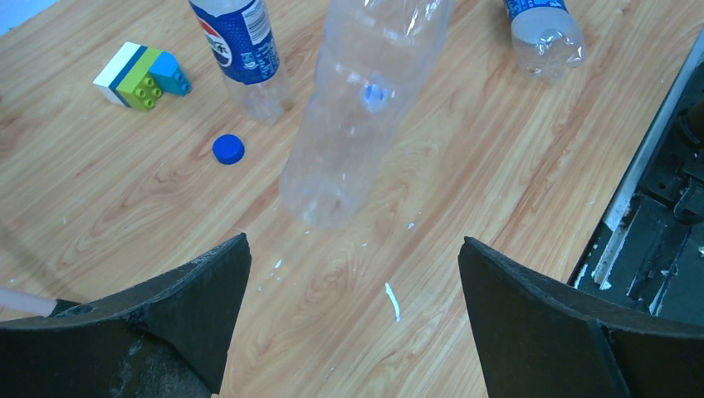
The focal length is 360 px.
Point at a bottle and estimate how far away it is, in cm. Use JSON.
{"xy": [233, 20], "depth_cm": 27.2}
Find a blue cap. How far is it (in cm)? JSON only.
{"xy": [228, 147], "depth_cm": 36.0}
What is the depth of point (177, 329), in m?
0.087
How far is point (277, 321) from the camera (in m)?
0.301
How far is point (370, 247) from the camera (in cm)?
32.6
